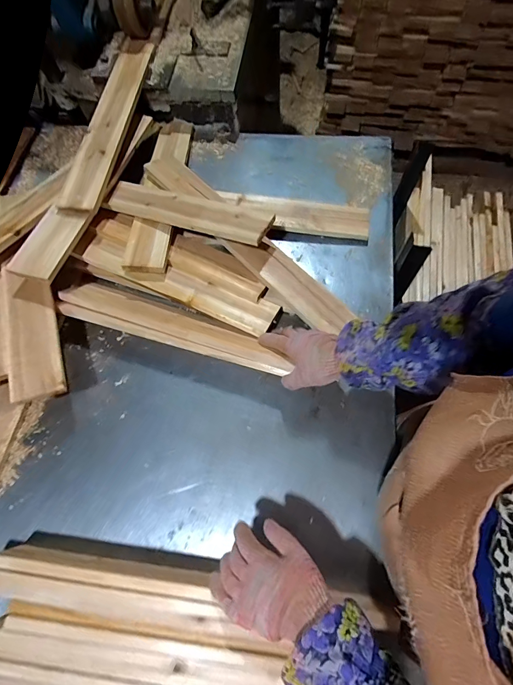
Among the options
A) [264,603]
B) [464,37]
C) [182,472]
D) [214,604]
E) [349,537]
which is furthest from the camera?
[464,37]

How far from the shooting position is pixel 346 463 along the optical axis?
1.891ft

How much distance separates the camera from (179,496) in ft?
1.91

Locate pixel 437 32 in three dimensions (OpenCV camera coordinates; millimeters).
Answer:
(639, -1090, 1219)

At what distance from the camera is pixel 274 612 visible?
0.38 m

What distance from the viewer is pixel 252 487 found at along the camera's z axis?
58.0 centimetres

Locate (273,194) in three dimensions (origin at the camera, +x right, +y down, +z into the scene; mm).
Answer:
(42, -353, 832)

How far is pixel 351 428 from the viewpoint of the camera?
1.973 ft

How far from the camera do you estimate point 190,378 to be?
656mm

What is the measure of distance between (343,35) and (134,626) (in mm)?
1824

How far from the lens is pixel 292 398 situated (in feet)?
2.05

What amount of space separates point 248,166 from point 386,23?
39.35 inches

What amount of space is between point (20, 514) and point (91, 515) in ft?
0.38

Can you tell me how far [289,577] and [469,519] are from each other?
0.948 ft

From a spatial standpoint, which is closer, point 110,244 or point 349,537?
point 349,537

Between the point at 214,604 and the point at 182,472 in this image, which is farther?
the point at 182,472

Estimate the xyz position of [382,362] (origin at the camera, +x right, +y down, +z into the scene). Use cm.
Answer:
(17.6, 2.8, 47.7)

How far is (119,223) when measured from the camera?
72.9cm

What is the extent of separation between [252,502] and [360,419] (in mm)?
232

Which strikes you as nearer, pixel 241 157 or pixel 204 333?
pixel 204 333

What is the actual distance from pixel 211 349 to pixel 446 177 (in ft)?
5.70

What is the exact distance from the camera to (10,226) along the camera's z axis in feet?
2.24

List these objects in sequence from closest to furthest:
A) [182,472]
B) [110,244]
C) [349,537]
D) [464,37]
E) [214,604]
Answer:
[214,604] → [349,537] → [182,472] → [110,244] → [464,37]
